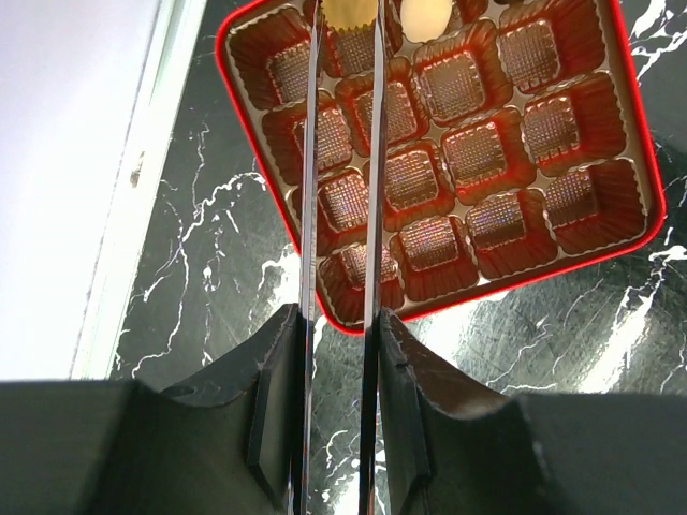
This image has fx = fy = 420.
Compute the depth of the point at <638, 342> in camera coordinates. It's roughly 27.5 centimetres from the lens.
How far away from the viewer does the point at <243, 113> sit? It's 21.7 centimetres away.
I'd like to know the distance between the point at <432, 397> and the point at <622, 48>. About 19.7 centimetres, straight-line.
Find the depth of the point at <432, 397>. The point at <432, 397> sits about 7.0 centimetres away.
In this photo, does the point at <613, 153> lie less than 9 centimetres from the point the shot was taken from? No.
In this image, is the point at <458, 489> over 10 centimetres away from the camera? No.
